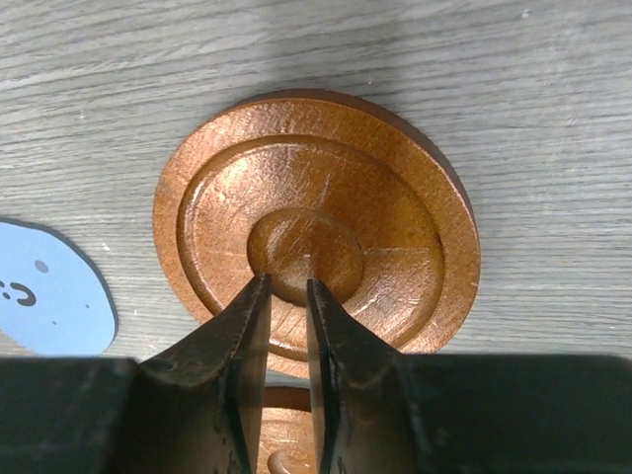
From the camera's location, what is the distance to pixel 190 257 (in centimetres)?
15.0

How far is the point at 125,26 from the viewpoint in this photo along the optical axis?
0.12 meters

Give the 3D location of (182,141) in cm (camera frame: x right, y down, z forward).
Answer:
(-4.5, -3.2, 14.0)

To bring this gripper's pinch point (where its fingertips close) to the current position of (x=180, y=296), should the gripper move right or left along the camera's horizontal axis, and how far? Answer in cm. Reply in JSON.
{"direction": "left", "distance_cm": 4.1}

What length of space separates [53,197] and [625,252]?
200 mm

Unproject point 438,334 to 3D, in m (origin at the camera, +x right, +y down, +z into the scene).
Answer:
(0.040, 0.032, 0.142)

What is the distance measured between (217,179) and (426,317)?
8.0 centimetres

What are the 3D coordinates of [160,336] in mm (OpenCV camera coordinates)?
(-73, 46, 195)

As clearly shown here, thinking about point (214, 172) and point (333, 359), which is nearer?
point (333, 359)

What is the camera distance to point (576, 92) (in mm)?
110

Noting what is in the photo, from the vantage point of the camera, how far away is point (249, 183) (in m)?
0.13

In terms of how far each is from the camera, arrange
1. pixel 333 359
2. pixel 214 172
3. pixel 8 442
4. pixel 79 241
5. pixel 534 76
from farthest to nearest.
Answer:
pixel 79 241
pixel 214 172
pixel 534 76
pixel 333 359
pixel 8 442

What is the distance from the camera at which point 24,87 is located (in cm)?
14.3

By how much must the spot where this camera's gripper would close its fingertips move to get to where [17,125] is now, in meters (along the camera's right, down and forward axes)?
(-0.100, -0.059, 0.002)

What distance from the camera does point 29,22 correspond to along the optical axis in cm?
13.0

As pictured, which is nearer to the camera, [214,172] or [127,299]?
[214,172]

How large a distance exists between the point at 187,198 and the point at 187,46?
46mm

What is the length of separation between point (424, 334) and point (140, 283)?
0.12m

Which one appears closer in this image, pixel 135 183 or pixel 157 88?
pixel 157 88

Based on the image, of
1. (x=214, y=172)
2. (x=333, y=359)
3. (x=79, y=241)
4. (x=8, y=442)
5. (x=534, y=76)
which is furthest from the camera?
(x=79, y=241)

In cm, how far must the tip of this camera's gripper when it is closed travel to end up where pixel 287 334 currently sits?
2.1

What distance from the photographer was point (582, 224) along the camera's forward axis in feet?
0.41

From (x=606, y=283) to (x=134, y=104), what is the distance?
0.523 feet

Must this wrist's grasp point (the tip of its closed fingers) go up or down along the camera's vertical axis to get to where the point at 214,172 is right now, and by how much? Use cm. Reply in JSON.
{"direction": "up", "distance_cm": 3.7}

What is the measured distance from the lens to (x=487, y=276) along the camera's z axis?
0.14 m

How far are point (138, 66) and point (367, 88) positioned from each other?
0.234 ft

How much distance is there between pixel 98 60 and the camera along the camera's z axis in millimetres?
132
